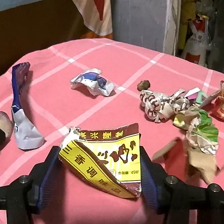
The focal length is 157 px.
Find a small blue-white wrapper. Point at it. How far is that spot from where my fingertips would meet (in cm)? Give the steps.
Where the fingertips would meet: at (97, 151), depth ≈ 12.9 cm
Small blue-white wrapper: at (93, 84), depth ≈ 18.6 cm
Forward = object depth − fingertip depth = 18.6 − 12.9 = 5.7 cm
Right of the fingertips ≈ -0.4 cm
Down from the fingertips ≈ -6.6 cm
Total distance = √(forward² + right² + down²) = √(5.7² + (-0.4)² + (-6.6)²) = 8.7 cm
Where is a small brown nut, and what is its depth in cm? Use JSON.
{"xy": [144, 84], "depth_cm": 20.9}
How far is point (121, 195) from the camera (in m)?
0.097
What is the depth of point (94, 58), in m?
0.266
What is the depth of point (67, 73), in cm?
23.5
